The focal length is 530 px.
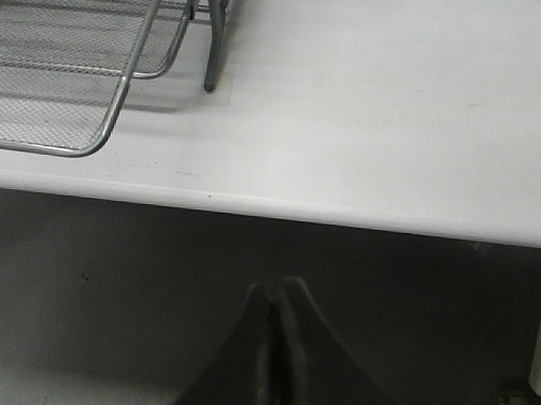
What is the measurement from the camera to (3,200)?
1232 mm

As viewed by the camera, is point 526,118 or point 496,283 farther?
point 496,283

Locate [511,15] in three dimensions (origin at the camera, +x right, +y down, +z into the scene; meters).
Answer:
(0.243, -0.189, 0.530)

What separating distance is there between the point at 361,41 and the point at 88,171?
0.947 feet

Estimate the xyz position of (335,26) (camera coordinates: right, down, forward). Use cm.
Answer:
(6.6, -17.9, 53.2)

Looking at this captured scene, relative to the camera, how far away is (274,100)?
49.0cm

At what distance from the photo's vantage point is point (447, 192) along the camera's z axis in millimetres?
439

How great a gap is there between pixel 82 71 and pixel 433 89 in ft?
1.051

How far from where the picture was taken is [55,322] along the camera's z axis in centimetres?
119.3

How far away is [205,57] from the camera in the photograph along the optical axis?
51.6 cm

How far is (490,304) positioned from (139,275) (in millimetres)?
773

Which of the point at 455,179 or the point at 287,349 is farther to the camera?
the point at 455,179

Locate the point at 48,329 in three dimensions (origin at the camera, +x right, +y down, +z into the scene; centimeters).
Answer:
(-48.7, 27.8, 118.8)

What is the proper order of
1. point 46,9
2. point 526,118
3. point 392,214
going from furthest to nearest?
1. point 46,9
2. point 526,118
3. point 392,214

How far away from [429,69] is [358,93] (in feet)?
0.244

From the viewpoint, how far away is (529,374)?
1060mm

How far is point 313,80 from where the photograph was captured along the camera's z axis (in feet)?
1.642

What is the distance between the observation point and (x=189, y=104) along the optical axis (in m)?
0.491

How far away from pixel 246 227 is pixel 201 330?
245 mm

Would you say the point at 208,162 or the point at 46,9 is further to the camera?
the point at 46,9

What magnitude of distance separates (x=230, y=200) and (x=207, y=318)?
78.2cm

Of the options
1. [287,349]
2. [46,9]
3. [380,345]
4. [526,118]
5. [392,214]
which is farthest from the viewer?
[380,345]

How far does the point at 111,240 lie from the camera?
1.262m
